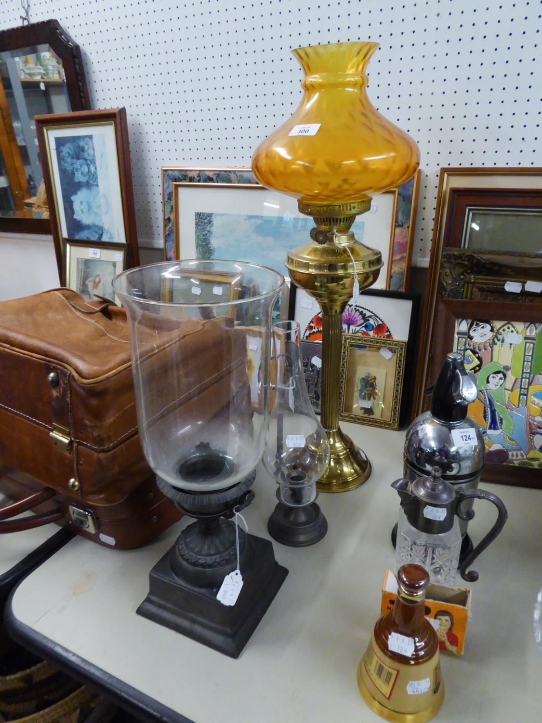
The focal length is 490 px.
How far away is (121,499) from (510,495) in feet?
2.17

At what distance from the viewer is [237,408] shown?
2.31ft

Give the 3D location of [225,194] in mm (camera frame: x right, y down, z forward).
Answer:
(-106, -390, 1146)

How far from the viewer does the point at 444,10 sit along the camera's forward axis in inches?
33.7

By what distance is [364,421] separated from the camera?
109 centimetres

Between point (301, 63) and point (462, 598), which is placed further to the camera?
point (301, 63)

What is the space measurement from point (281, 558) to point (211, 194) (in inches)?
32.5

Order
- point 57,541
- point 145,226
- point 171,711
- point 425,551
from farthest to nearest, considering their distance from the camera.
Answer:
1. point 145,226
2. point 57,541
3. point 425,551
4. point 171,711

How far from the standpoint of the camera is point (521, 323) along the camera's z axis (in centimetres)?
85

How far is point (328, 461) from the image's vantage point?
840 mm

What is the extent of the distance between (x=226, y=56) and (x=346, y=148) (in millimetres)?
581

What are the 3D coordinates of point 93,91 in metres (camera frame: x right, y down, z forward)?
(-0.46, -0.69, 1.26)

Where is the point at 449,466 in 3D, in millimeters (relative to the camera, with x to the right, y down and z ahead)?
(249, 146, 683)

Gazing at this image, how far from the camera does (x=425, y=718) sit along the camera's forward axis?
535 millimetres

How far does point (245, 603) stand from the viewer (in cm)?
65

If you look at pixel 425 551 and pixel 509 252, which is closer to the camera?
pixel 425 551

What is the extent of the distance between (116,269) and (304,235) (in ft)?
1.76

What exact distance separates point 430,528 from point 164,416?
384mm

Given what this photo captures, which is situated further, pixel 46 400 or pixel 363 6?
pixel 363 6

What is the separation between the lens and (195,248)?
1.23 meters

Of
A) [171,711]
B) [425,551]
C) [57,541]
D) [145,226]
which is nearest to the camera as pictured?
[171,711]

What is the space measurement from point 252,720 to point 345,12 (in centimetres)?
114

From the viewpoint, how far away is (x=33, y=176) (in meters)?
1.47
